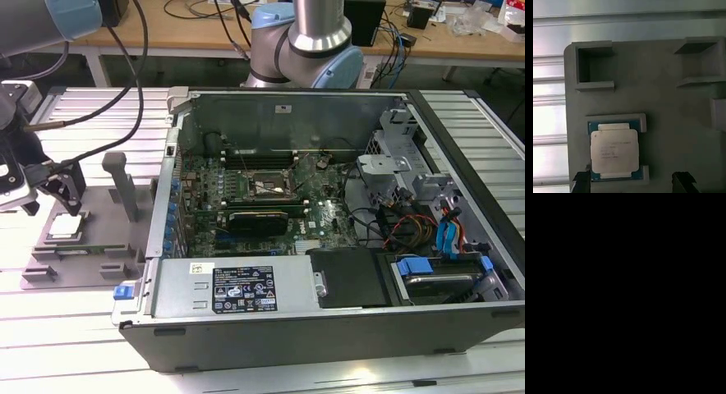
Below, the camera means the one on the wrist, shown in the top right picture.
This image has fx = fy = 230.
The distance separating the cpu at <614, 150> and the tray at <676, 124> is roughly 6.6 cm.
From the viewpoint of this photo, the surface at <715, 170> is 22.7 cm away.
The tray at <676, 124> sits 22.5 cm from the camera.
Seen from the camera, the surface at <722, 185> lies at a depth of 22.7 cm.
